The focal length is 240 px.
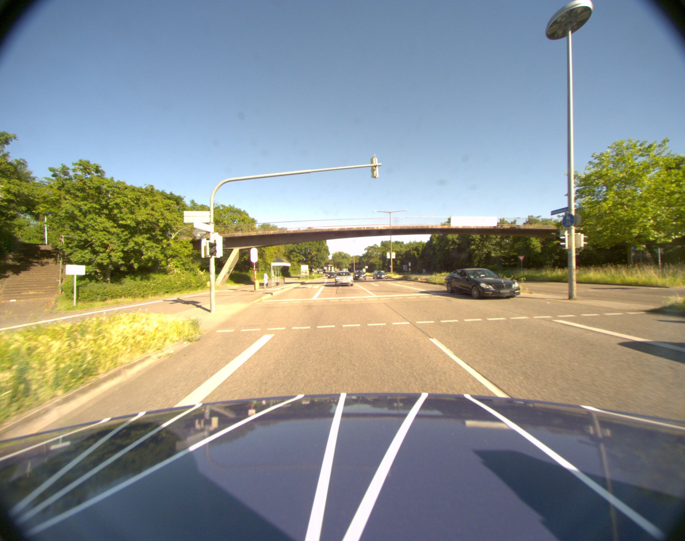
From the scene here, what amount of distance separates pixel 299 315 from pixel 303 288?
50.5 ft

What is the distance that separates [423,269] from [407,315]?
69.0 m

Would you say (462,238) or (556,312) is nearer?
(556,312)

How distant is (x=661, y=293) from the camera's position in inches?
473

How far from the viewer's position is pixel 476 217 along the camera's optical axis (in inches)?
1005

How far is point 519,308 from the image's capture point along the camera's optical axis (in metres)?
9.22

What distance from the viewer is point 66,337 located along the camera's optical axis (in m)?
3.75

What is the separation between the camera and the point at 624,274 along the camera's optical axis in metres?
16.0

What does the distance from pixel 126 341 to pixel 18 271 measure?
20370mm

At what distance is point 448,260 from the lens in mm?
56812

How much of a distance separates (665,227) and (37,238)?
5869 cm

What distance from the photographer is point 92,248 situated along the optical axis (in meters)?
13.1

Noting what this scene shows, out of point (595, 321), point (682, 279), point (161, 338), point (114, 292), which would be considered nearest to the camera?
point (161, 338)

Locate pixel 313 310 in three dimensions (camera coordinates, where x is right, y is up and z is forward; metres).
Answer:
(-1.34, -1.61, 10.45)

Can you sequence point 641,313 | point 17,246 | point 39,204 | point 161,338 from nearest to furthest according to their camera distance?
point 161,338 < point 641,313 < point 39,204 < point 17,246

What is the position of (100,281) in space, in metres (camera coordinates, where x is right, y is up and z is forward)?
(-13.68, -0.50, 13.53)

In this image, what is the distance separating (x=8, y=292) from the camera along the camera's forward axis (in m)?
13.8

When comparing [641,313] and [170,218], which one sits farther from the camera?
[170,218]

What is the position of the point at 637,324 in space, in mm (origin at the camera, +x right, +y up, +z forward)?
(7606, -1337, 6237)

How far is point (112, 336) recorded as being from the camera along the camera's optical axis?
15.7ft

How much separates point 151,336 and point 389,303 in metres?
9.14

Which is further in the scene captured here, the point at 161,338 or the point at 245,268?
the point at 245,268

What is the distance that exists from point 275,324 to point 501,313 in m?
7.82
